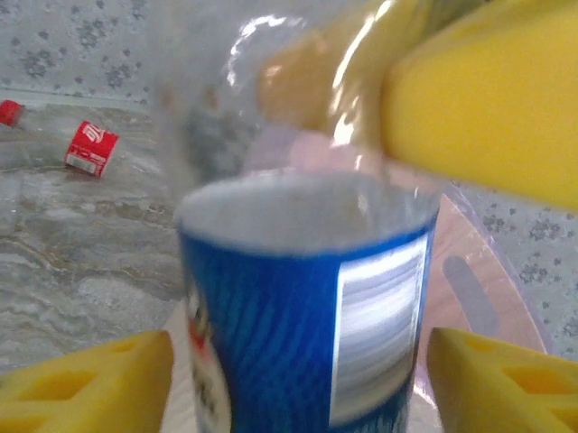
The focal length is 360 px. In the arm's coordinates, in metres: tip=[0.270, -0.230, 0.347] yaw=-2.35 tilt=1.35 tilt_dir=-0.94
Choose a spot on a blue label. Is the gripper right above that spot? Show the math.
Blue label: pixel (271, 343)
Where the gripper would land: (298, 350)
Gap right in the picture ~ -0.021 m
Gap up in the picture ~ -0.013 m
Picture right, in the arm's axes = (cos(yaw), sin(yaw)) = (cos(-2.35), sin(-2.35)) = (-0.703, -0.711)
Picture up, in the arm's axes = (-sin(yaw), cos(yaw)) = (0.711, -0.703)
Move = gap right * picture right + gap up * picture up = -0.021 * (-0.703, -0.711) + (-0.013) * (0.711, -0.703) = (0.006, 0.024) m
Target = tip + move = (0.270, -0.230) + (0.006, 0.024) = (0.276, -0.206) m
Length of the move = sqrt(0.006**2 + 0.024**2) = 0.025 m
Lined up (within 0.02 m)? 0.025 >= 0.02, so no
